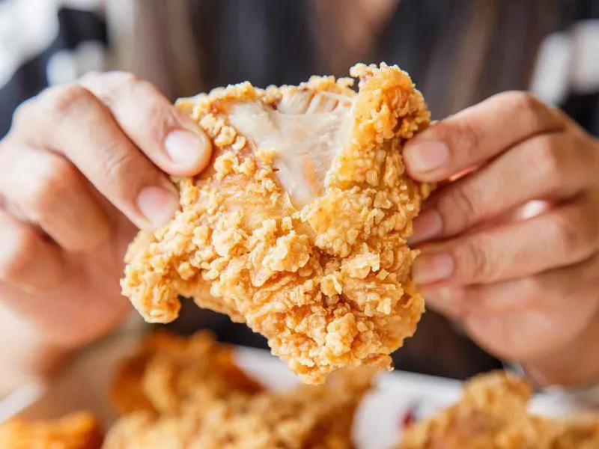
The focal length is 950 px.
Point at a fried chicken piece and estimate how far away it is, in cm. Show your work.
Pixel: (296, 221)
Endpoints: (245, 322), (373, 66)
Span in the image = √((373 - 245)² + (322 - 66)²) = 286 px
Real span ≈ 9.2 cm
Depth = focal length · real span / span in the image = 950 · 9.2 / 286 = 30.6 cm
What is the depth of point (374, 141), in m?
0.308
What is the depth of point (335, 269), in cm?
30.1
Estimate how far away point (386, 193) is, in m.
0.309
